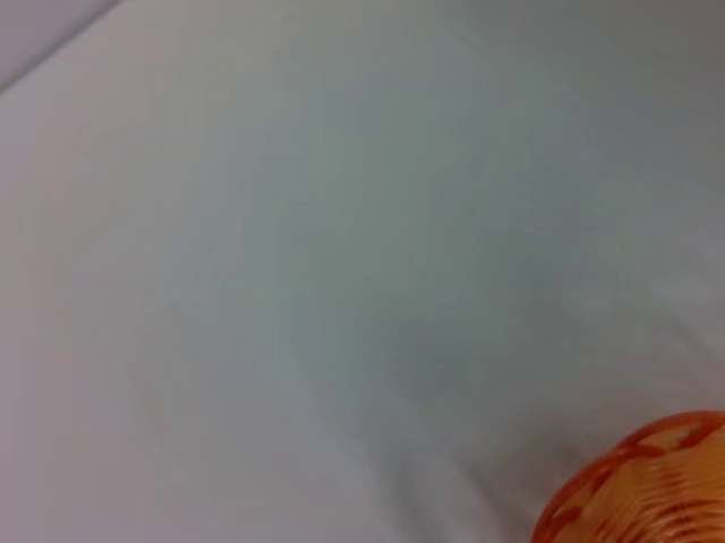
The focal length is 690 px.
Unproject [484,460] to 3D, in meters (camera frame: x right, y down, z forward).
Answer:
(0.044, 0.063, 0.234)

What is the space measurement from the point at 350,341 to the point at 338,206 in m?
0.052

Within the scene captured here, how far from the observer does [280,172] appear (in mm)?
266

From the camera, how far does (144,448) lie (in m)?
0.244

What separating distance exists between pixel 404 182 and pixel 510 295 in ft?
0.189

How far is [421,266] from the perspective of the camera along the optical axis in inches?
9.91

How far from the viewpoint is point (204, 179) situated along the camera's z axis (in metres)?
0.268

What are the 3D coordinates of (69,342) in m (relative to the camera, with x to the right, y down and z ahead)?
(-0.105, 0.025, 0.256)

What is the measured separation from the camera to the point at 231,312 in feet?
0.832

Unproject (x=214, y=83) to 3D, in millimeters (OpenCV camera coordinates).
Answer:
(-56, -77, 278)

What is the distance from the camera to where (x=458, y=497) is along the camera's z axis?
23.1 cm

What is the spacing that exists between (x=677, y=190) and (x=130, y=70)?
0.216m

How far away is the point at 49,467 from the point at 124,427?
0.096 ft

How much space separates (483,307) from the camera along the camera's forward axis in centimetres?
24.6

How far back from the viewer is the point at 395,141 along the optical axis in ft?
0.868

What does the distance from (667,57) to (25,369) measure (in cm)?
26.6

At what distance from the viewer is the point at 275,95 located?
274 millimetres

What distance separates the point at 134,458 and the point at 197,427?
2.4 centimetres
